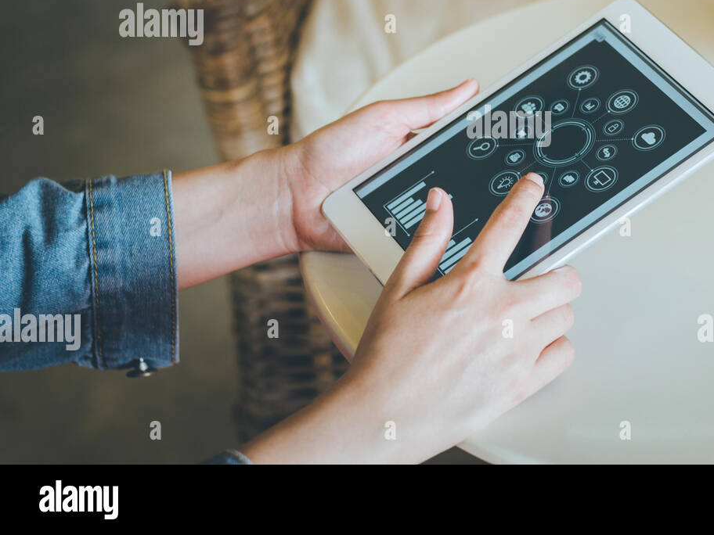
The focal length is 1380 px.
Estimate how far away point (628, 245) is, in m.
0.726
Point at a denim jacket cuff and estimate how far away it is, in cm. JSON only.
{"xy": [133, 271], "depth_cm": 75.4}
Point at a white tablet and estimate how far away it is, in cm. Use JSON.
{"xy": [558, 133], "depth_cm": 72.3}
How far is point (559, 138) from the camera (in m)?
0.721
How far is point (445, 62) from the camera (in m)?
0.829
